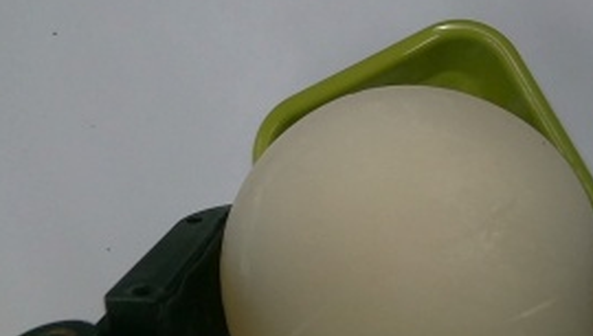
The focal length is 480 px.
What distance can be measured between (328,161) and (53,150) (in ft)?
0.557

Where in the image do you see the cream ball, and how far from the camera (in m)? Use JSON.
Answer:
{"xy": [414, 273], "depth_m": 0.071}

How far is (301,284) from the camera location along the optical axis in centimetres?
7.5

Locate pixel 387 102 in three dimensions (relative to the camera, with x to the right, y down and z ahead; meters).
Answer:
(0.016, -0.011, 0.080)

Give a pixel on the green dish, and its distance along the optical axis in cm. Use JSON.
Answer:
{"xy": [504, 62], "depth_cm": 14.6}

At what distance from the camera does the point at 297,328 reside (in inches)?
2.98

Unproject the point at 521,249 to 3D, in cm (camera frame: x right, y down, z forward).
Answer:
(3.5, 1.3, 7.0)

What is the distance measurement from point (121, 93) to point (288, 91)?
0.231 ft

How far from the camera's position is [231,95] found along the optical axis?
0.200 m

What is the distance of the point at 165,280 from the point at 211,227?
0.019 m

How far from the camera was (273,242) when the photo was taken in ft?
0.253

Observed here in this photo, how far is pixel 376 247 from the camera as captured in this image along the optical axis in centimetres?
7.2

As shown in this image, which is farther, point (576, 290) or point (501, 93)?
point (501, 93)

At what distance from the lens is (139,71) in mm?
210

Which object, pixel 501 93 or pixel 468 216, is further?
pixel 501 93

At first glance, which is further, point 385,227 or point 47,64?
point 47,64

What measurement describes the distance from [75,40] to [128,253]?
9.5 centimetres

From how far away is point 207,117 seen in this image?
0.200 metres

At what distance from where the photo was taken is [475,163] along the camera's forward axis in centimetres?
7.2
